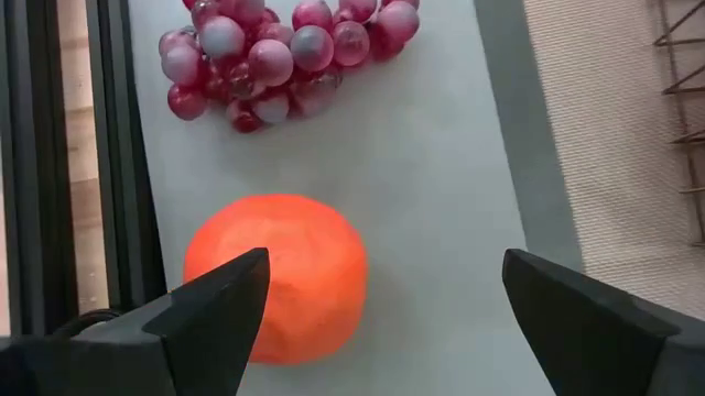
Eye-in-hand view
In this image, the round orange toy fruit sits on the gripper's left.
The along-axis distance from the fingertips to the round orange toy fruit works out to 1.3cm.
